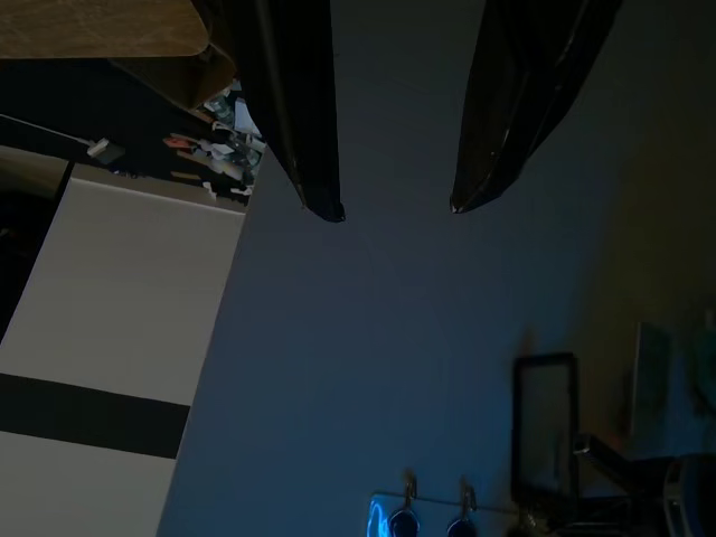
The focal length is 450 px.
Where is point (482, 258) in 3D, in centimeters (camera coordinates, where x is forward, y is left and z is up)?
(41.3, -11.4, 1.5)

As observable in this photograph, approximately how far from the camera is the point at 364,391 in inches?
14.48

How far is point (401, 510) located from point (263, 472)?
0.112 m

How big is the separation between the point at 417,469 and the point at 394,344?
10.2 cm

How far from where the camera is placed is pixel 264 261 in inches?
14.83

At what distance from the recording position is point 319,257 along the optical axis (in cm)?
38.6

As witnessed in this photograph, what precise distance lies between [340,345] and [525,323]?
6.71 inches

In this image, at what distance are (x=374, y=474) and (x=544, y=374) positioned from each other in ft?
0.544

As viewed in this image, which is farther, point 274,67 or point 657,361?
point 657,361

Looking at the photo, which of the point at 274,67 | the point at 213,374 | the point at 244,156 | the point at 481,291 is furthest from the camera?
the point at 244,156

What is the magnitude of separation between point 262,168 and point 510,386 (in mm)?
291

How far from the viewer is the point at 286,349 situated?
1.194 feet

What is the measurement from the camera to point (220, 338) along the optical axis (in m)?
0.356

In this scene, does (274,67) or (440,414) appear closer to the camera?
(274,67)

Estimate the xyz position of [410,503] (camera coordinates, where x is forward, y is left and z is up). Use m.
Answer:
(0.353, -0.040, -0.182)

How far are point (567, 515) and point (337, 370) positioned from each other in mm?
199

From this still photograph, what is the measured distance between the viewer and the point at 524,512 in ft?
1.188

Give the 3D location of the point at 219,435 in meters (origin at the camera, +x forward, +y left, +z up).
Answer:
(0.339, 0.106, -0.123)

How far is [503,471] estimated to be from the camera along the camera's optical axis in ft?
1.220

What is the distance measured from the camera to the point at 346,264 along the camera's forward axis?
1.277 feet

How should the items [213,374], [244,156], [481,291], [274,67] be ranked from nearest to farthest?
1. [274,67]
2. [213,374]
3. [481,291]
4. [244,156]

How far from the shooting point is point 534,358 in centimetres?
39.8

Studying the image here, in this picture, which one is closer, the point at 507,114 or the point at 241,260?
the point at 507,114
